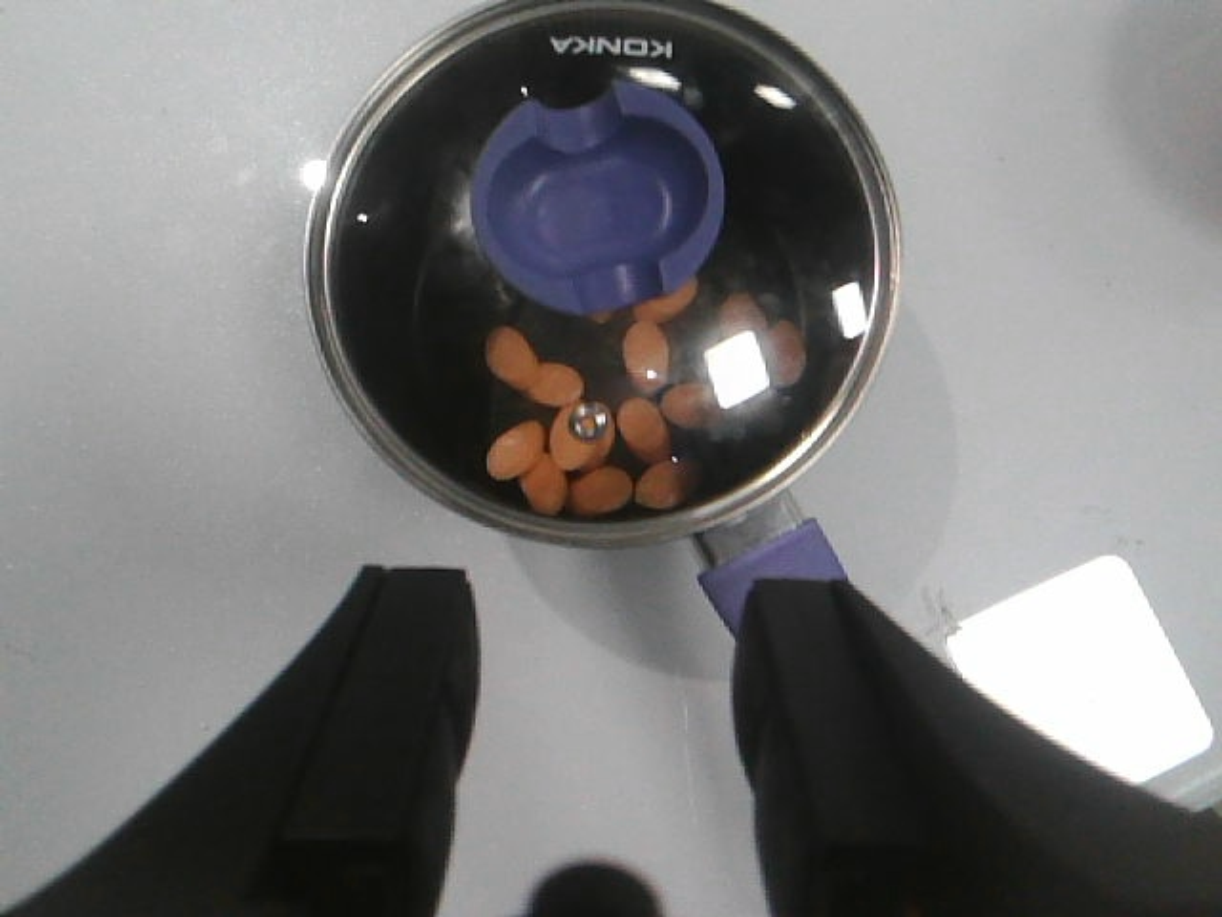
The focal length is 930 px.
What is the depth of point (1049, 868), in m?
0.067
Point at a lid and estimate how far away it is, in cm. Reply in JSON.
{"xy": [604, 230], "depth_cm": 22.8}
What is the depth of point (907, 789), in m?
0.083
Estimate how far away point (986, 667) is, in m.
0.339
